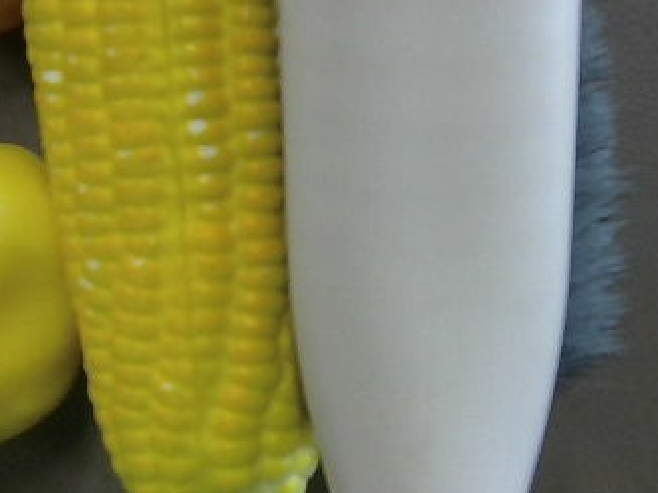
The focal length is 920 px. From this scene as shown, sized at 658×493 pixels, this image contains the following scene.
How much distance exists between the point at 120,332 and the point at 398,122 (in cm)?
5.9

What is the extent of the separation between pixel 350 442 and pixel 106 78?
0.060m

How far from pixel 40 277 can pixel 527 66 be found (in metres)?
0.086

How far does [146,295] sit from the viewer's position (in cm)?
13.4

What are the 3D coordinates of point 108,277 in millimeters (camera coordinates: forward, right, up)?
(137, -33, -4)

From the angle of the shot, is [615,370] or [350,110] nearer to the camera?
[350,110]

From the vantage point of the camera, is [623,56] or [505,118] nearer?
[505,118]

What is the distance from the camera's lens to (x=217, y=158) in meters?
0.127

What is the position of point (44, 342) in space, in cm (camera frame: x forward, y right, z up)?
(15.1, -4.6, -1.6)

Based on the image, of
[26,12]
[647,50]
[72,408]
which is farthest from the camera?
[72,408]

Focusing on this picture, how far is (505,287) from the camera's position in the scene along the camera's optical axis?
0.106m

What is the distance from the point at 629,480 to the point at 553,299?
8.3cm

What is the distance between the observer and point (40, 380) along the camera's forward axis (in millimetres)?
154

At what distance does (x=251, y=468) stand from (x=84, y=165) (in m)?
0.051

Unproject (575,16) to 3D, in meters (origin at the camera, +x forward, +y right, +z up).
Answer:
(0.106, 0.029, 0.027)

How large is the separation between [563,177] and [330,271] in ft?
0.098

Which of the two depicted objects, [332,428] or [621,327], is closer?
[332,428]

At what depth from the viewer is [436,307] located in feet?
0.347

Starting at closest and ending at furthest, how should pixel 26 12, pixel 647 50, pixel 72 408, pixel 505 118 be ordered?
1. pixel 505 118
2. pixel 26 12
3. pixel 647 50
4. pixel 72 408

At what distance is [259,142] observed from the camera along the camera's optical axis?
0.414ft

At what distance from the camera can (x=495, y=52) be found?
100mm

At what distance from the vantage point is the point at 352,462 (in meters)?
0.114

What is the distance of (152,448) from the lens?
0.139 metres
